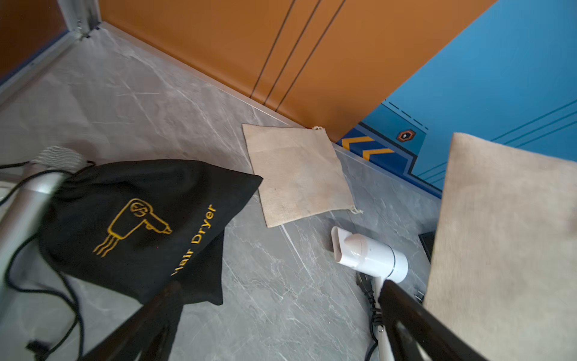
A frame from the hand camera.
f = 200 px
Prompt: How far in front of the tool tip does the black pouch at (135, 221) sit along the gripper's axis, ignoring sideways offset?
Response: 12.1 centimetres

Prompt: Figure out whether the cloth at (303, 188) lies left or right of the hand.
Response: Right

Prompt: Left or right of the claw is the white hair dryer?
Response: Right

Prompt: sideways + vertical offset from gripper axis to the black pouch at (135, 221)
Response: Left by 16.6 centimetres; down by 5.7 centimetres

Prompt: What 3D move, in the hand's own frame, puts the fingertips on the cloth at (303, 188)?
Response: Right by 4.6 centimetres; down by 13.3 centimetres; forward by 32.2 centimetres

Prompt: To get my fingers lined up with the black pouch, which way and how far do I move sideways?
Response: Left by 16.6 centimetres

